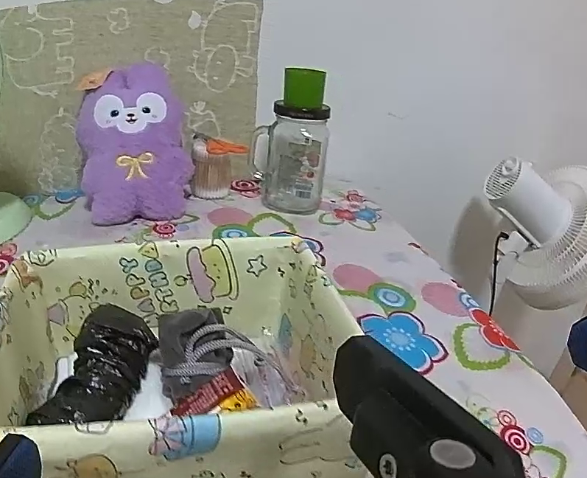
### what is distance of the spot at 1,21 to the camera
19.0 inches

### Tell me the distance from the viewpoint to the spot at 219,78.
25.0 inches

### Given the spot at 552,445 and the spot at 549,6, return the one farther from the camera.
the spot at 549,6

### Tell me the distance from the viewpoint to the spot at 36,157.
23.1 inches

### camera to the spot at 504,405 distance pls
12.9 inches

